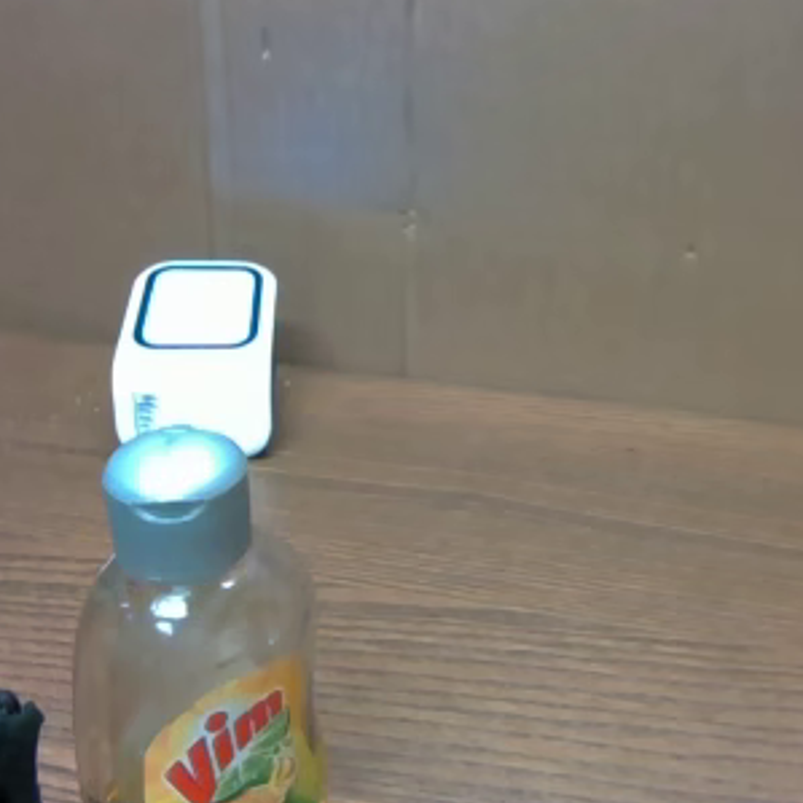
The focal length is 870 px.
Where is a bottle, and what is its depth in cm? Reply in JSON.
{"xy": [197, 734], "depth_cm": 20.5}
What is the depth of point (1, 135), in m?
0.641
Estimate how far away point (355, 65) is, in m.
0.572
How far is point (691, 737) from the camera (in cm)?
34.6
